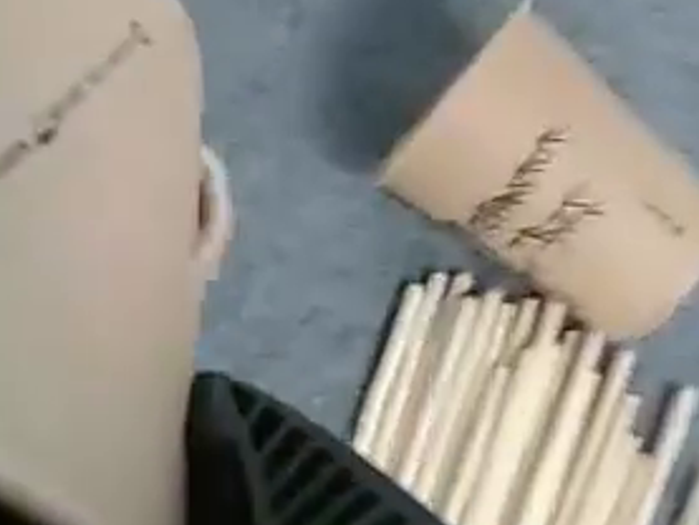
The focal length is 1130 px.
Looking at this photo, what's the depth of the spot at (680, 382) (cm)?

Roughly 36.9 centimetres from the viewpoint.

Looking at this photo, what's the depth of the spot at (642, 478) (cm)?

Roughly 35.5 centimetres from the viewpoint.

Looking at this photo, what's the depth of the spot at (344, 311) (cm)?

Roughly 35.7 centimetres from the viewpoint.

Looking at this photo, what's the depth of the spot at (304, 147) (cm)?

Roughly 37.2 centimetres from the viewpoint.

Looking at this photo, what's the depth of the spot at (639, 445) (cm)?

Roughly 36.0 centimetres from the viewpoint.

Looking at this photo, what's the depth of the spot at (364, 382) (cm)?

Roughly 35.2 centimetres from the viewpoint.

